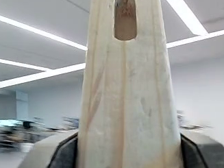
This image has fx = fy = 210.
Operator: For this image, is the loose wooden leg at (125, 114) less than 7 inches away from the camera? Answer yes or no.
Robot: yes
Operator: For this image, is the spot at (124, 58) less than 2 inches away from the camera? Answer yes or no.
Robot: no
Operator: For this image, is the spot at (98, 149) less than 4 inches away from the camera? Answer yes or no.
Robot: yes
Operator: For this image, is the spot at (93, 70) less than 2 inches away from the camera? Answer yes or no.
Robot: no
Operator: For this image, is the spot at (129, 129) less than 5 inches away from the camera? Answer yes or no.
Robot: yes
